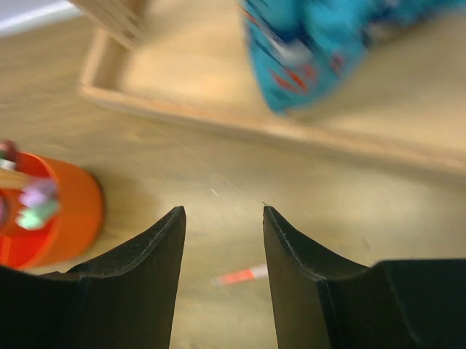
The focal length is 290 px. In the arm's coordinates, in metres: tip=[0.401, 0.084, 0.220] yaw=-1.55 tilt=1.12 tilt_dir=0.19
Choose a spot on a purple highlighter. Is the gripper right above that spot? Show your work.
Purple highlighter: pixel (36, 194)
Spot straight below the gripper: (287, 228)
Gap right in the image ≈ -0.247 m
Gap up in the image ≈ 0.037 m
Image right, in the arm's axes = (cos(yaw), sin(yaw)) = (cos(-1.55), sin(-1.55)) = (0.021, -1.000)
Image up, in the arm's axes = (-sin(yaw), cos(yaw)) = (1.000, 0.021)
Move = gap right * image right + gap up * image up = -0.247 * (0.021, -1.000) + 0.037 * (1.000, 0.021) = (0.032, 0.248) m
Goal = tip + move = (0.401, 0.084) + (0.032, 0.248) = (0.433, 0.332) m
Length of the move = sqrt(0.032^2 + 0.248^2) = 0.250 m
Lined up (within 0.02 m)? 0.250 >= 0.02, so no
